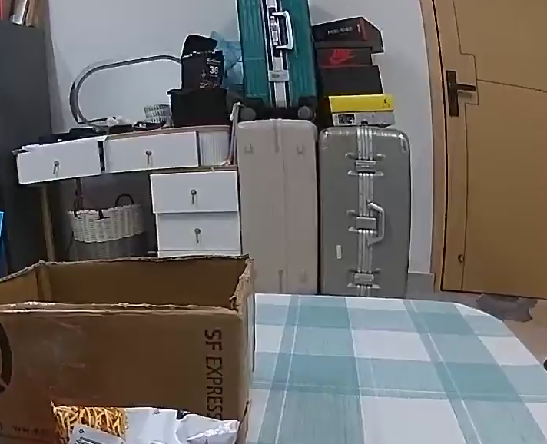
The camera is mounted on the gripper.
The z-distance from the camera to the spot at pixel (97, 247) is 2.1m.
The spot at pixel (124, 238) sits 2.1m from the camera.
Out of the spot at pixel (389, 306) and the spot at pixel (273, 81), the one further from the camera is the spot at pixel (273, 81).
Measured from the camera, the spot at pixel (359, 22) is 2.0m away.
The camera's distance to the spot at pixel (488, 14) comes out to 2.2m.
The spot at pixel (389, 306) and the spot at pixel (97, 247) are 1.7m apart.
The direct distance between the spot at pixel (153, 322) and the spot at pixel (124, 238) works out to 2.0m.
